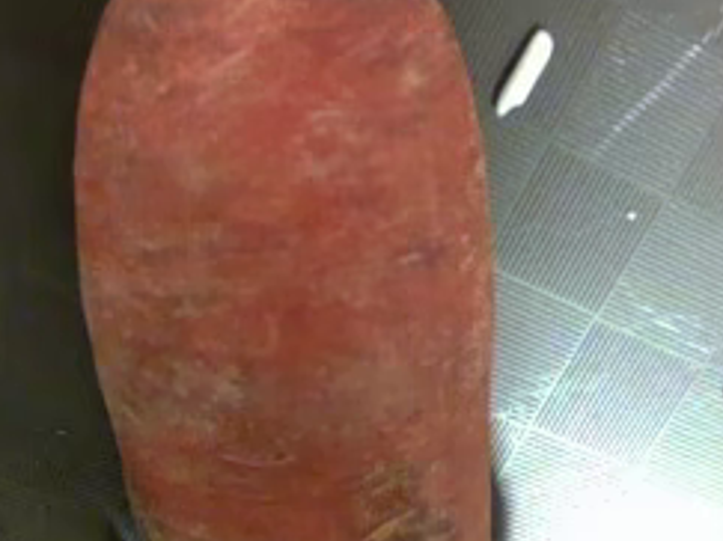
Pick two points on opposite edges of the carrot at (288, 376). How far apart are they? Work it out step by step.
Actual size ≈ 2.8 cm
Edge pixels: (99, 376), (486, 376)
Size in pixels = 486 - 99 = 387 px
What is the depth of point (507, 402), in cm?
9.1
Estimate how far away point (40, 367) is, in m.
0.086
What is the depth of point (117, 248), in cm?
6.3
